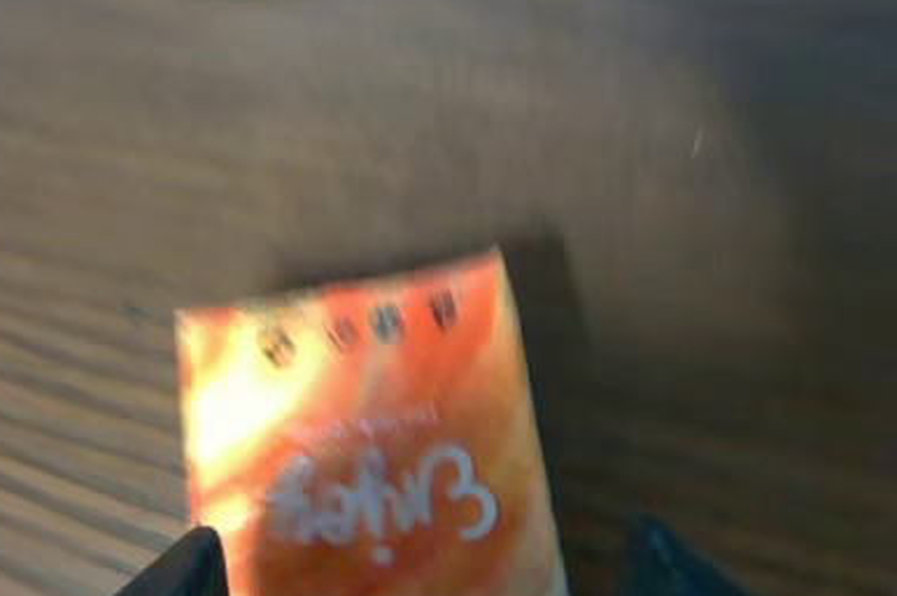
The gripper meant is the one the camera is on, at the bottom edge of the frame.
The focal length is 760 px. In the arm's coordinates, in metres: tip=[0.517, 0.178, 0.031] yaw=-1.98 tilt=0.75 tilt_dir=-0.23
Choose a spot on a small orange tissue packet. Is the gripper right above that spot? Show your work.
Small orange tissue packet: pixel (366, 478)
Going straight down, the gripper lands at: (407, 589)
Gap right in the picture ≈ -0.005 m
Gap up in the picture ≈ 0.014 m
Picture right, in the arm's axes = (cos(yaw), sin(yaw)) = (cos(-1.98), sin(-1.98)) = (-0.398, -0.917)
Picture up, in the arm's axes = (-sin(yaw), cos(yaw)) = (0.917, -0.398)
Move = gap right × picture right + gap up × picture up = -0.005 × (-0.398, -0.917) + 0.014 × (0.917, -0.398) = (0.015, -0.001) m
Target = tip + move = (0.517, 0.178) + (0.015, -0.001) = (0.532, 0.177) m
Length of the move = √(0.015² + (-0.001)²) = 0.015 m
Lined up (within 0.02 m)? 0.015 < 0.02, so yes
